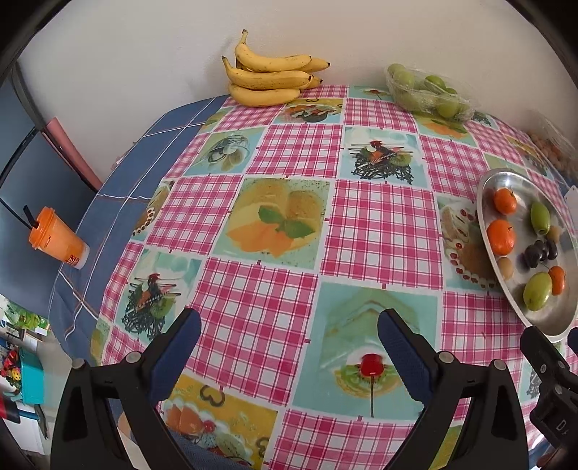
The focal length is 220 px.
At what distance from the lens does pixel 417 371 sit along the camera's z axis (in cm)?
6.4

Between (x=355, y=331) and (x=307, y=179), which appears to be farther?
(x=307, y=179)

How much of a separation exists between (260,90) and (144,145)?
342 mm

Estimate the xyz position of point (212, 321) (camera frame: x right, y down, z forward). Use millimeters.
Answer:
(-74, 71, 201)

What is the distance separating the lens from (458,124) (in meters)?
0.276

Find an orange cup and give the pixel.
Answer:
(58,239)

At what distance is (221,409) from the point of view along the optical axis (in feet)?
0.513

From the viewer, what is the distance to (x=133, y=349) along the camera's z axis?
19.8cm

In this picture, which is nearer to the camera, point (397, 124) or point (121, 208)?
point (397, 124)

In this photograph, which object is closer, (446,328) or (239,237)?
(446,328)

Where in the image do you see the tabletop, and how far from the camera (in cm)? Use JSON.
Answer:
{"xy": [282, 231], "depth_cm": 23.7}

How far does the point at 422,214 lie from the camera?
214mm

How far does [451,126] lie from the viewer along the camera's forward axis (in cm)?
27.3

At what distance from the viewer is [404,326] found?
0.085m

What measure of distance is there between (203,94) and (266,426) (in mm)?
731

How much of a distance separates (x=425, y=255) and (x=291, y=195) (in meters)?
0.163

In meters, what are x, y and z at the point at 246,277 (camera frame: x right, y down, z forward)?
(-0.041, 0.029, 0.218)

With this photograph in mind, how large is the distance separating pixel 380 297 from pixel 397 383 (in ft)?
0.262

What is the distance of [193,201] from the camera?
290 millimetres
